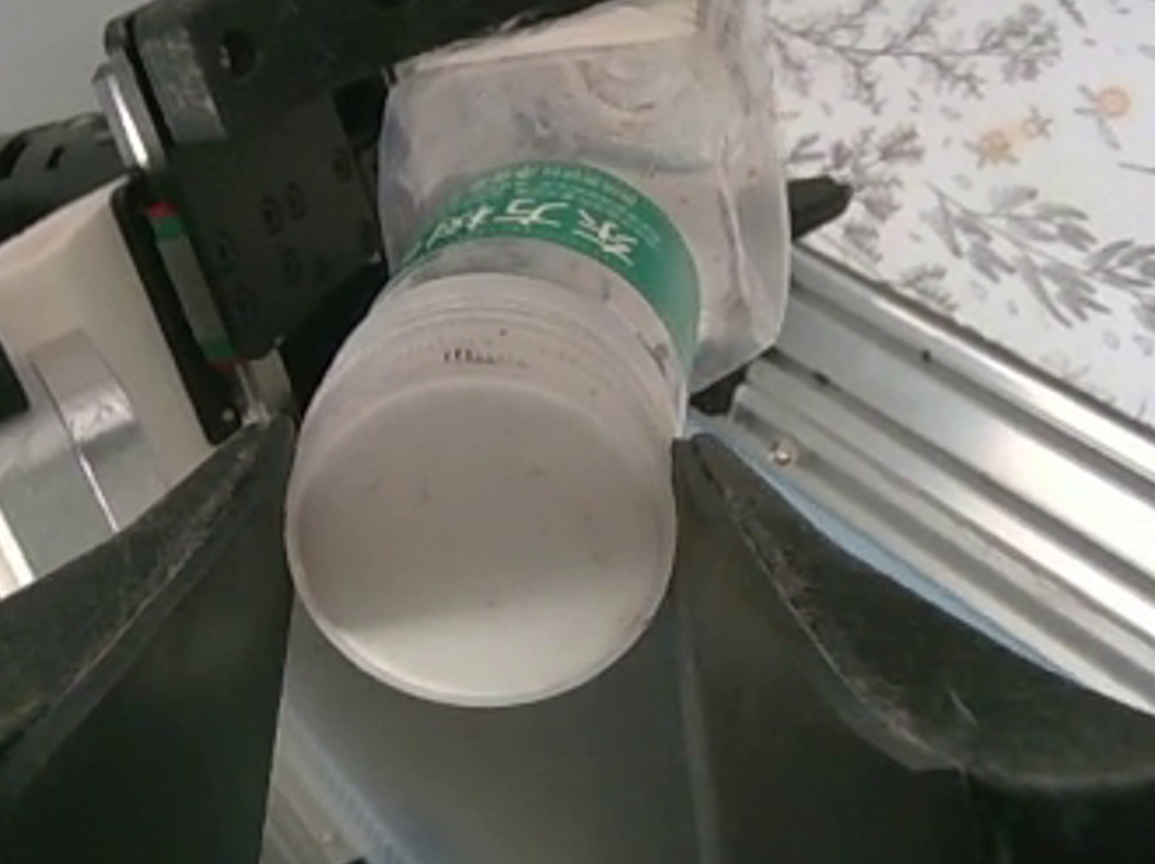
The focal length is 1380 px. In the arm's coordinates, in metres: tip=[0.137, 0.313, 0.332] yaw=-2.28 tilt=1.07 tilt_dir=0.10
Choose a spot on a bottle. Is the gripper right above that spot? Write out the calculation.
Bottle: at (582, 208)
Where the gripper would land: (477, 451)
Offset right in the image: about -0.014 m (as if seen from straight overhead; perspective puts the point's pixel right of the landing spot)
Offset up in the image: about 0.022 m
Image right, in the arm's axes = (cos(yaw), sin(yaw)) = (cos(-2.28), sin(-2.28)) = (-0.651, -0.759)
Image up, in the arm's axes = (-sin(yaw), cos(yaw)) = (0.759, -0.651)
Move = offset right * image right + offset up * image up = -0.014 * (-0.651, -0.759) + 0.022 * (0.759, -0.651) = (0.026, -0.004) m
New position = tip + move = (0.137, 0.313) + (0.026, -0.004) = (0.163, 0.309) m
Distance to move = sqrt(0.026^2 + (-0.004)^2) = 0.026 m
Lined up (within 0.02 m)? 0.026 >= 0.02, so no
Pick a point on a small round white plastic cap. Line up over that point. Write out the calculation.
Small round white plastic cap: at (481, 473)
Where the gripper would land: (477, 451)
Offset right in the image: about 0.014 m
Offset up in the image: about 0.004 m
Image right, in the arm's axes = (cos(yaw), sin(yaw)) = (cos(-2.28), sin(-2.28)) = (-0.651, -0.759)
Image up, in the arm's axes = (-sin(yaw), cos(yaw)) = (0.759, -0.651)
Move = offset right * image right + offset up * image up = 0.014 * (-0.651, -0.759) + 0.004 * (0.759, -0.651) = (-0.006, -0.013) m
New position = tip + move = (0.137, 0.313) + (-0.006, -0.013) = (0.131, 0.300) m
Distance to move = sqrt((-0.006)^2 + (-0.013)^2) = 0.014 m
Lined up before the move (within 0.02 m)? 0.014 < 0.02, so yes
